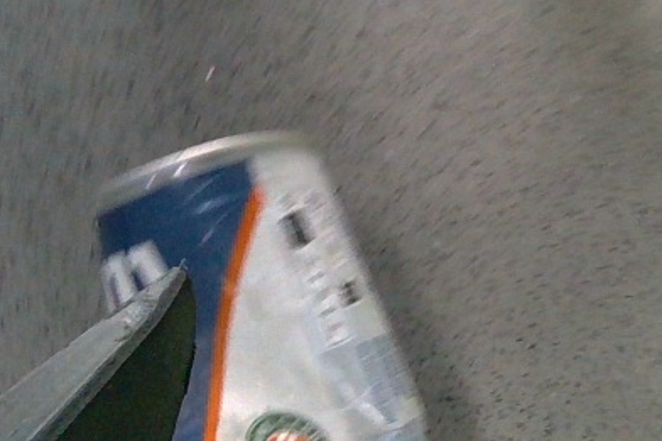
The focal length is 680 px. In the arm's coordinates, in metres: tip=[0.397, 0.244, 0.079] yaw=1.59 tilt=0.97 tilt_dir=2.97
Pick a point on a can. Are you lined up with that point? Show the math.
Can: at (301, 428)
Spot straight below the gripper: (338, 361)
Error right in the picture: about -0.009 m
Error up in the picture: about -0.018 m
Picture right, in the arm's axes = (cos(yaw), sin(yaw)) = (cos(1.59), sin(1.59)) = (-0.019, 1.000)
Picture up, in the arm's axes = (-sin(yaw), cos(yaw)) = (-1.000, -0.019)
Move = error right * picture right + error up * picture up = -0.009 * (-0.019, 1.000) + (-0.018) * (-1.000, -0.019) = (0.018, -0.009) m
New position = tip + move = (0.397, 0.244) + (0.018, -0.009) = (0.415, 0.235) m
Distance to move = sqrt(0.018^2 + (-0.009)^2) = 0.02012 m
Lined up (within 0.02 m)? 0.02012 >= 0.02, so no
